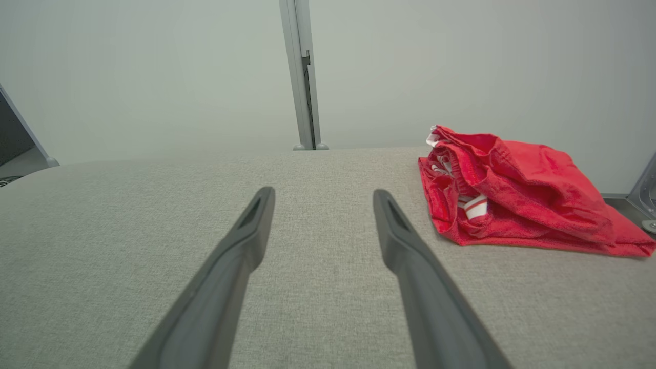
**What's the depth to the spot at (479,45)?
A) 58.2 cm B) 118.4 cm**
A)

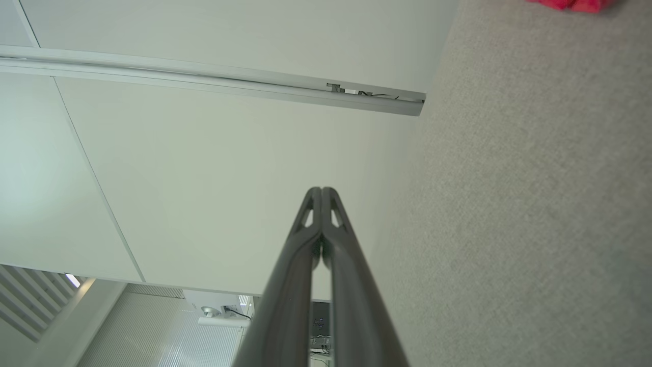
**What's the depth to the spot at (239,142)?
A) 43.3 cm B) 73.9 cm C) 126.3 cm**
B)

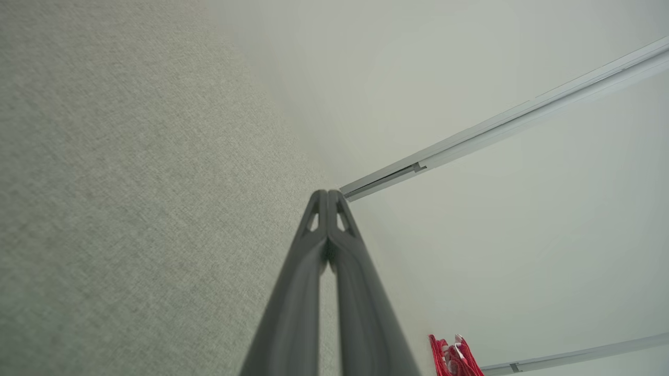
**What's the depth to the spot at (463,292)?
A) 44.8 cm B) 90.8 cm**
B)

